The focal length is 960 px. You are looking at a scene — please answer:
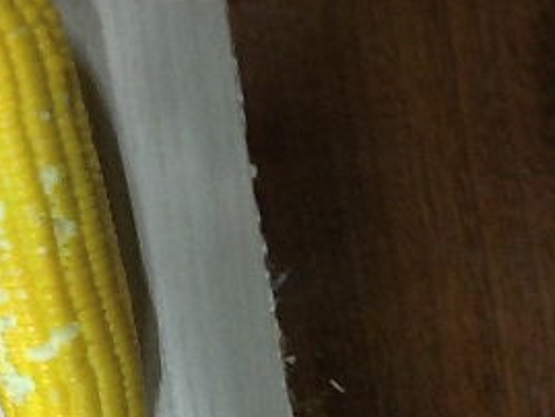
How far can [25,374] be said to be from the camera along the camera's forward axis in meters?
0.28

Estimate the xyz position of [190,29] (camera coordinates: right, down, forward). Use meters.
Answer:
(-0.027, -0.055, 0.295)

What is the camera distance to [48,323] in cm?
27.0

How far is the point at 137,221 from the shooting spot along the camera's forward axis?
31.0 cm

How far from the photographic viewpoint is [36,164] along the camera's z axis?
10.23 inches

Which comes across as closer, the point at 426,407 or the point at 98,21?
the point at 426,407

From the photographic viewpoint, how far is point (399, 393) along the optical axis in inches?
9.23

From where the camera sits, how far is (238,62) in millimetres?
212

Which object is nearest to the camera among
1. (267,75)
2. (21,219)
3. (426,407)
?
(267,75)

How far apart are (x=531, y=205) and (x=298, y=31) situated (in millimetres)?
68

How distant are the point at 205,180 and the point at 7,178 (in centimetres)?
7.1

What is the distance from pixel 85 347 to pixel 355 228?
3.85 inches

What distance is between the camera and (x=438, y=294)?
0.23 metres

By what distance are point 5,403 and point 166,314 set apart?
6.0 centimetres

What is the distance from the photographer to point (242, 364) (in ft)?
1.07

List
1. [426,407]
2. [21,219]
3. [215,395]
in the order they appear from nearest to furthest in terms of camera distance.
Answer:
[426,407], [21,219], [215,395]

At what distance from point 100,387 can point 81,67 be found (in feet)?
0.32

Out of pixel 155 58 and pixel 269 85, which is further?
pixel 155 58

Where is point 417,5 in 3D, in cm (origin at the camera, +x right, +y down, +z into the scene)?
(3.1, -4.5, 21.3)

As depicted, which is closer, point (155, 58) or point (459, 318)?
point (459, 318)

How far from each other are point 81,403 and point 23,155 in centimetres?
7.6

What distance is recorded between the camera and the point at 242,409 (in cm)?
33.0

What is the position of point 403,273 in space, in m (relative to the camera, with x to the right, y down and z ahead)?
(0.029, 0.015, 0.227)
